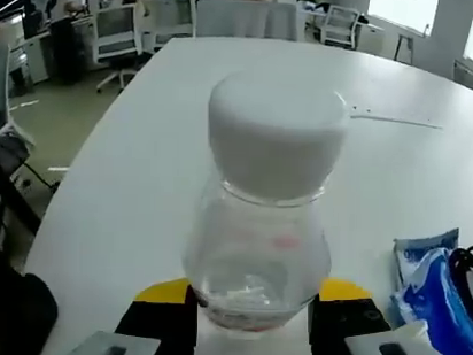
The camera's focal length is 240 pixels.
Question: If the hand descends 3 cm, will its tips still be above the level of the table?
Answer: Yes.

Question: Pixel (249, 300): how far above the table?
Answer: About 11.5 cm.

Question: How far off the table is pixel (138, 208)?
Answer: About 0.0 cm.

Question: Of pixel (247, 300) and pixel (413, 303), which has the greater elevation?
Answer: Pixel (247, 300).

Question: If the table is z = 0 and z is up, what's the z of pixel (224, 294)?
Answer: About 11.4 cm.

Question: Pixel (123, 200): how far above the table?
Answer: About 0.0 cm.

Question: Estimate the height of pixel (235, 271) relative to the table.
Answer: About 12.3 cm.

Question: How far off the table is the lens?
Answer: About 19.4 cm.

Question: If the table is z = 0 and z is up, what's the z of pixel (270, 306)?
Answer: About 11.4 cm.

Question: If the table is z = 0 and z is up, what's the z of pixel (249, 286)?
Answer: About 11.9 cm.

